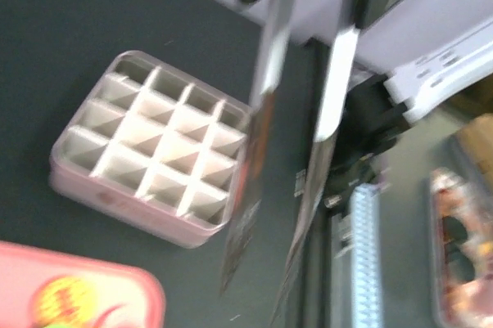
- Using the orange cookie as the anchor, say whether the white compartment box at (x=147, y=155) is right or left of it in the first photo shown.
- Right.
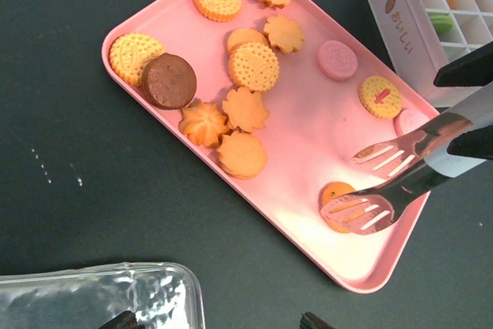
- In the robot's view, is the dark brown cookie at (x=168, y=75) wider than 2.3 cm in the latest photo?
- Yes.
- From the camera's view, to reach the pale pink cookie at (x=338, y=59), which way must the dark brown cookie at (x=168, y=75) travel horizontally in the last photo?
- Right.
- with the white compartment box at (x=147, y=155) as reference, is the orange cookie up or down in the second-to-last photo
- Down.
